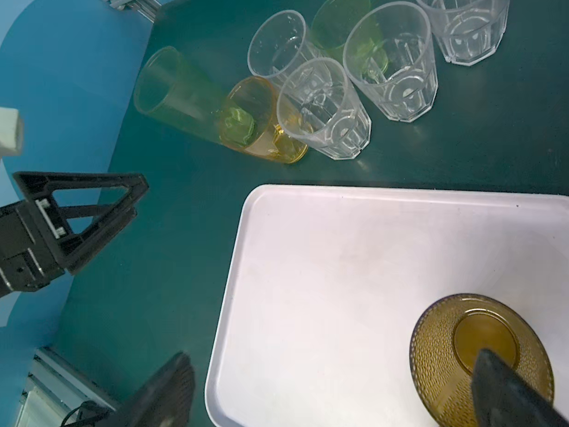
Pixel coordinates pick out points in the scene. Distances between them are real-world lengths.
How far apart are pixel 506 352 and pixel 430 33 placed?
0.769 feet

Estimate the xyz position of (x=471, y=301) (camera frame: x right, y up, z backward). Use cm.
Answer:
(11.8, -5.2, -18.5)

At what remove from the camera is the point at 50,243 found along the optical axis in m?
0.249

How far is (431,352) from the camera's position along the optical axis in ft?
0.644

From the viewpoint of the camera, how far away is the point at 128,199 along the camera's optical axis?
281mm

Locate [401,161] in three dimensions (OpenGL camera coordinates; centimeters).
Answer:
(13.1, 5.4, -33.0)

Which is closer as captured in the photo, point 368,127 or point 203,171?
point 368,127

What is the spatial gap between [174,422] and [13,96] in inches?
27.60

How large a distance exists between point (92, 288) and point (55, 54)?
40.9 cm

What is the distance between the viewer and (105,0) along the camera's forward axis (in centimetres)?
67.1

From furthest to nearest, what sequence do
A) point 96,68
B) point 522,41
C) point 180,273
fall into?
point 96,68 → point 180,273 → point 522,41

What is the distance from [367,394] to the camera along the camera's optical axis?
300mm

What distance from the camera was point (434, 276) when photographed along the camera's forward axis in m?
0.284

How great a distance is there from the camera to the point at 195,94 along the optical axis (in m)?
0.389

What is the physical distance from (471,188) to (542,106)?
9.5 cm

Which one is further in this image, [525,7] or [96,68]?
[96,68]

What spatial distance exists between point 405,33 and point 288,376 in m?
0.358

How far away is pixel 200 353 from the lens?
440 millimetres

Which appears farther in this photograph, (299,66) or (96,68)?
(96,68)

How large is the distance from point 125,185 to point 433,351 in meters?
0.261

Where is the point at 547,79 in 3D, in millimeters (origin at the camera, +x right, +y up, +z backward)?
(250, 118, -260)

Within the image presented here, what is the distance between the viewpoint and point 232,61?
1.792 ft

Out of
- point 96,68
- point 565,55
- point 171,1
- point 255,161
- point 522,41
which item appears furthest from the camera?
point 171,1
